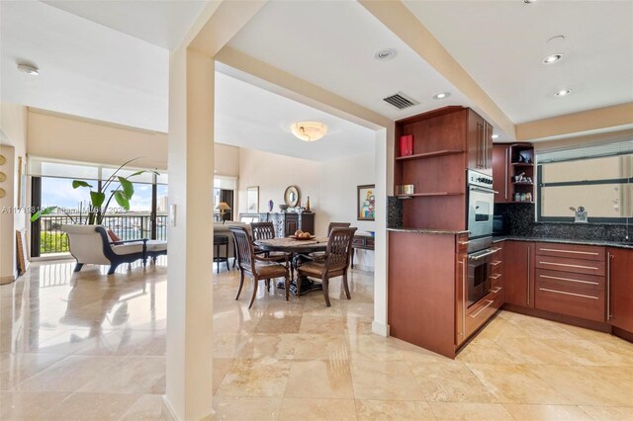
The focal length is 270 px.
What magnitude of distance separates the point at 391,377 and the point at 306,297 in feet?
6.51

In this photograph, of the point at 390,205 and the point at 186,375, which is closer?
the point at 186,375

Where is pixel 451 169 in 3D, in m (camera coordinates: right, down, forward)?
(1.28, -0.39, 2.59)

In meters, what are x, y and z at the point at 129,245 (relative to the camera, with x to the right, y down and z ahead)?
(-3.53, 0.66, 5.17)

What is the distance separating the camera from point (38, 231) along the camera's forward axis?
630 centimetres

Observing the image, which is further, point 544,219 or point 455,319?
point 544,219

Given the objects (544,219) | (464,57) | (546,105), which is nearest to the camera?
(464,57)

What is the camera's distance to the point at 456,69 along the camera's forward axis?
7.03 feet

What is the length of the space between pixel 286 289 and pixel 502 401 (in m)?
2.58

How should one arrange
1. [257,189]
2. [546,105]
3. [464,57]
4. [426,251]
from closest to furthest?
[464,57] < [426,251] < [546,105] < [257,189]

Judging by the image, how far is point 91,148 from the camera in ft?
22.2

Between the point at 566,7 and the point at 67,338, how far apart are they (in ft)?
15.0

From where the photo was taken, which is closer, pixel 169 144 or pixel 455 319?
pixel 169 144

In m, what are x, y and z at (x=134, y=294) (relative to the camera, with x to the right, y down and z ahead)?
(-2.58, 1.19, 3.88)

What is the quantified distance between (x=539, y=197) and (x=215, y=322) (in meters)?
4.40

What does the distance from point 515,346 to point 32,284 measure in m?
6.55

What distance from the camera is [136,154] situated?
740 centimetres

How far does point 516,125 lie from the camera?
354 centimetres

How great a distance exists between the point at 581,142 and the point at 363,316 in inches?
134

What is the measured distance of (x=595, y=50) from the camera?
1989 millimetres

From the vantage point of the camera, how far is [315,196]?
714cm

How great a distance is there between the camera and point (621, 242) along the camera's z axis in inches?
116

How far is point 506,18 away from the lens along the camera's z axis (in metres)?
1.67
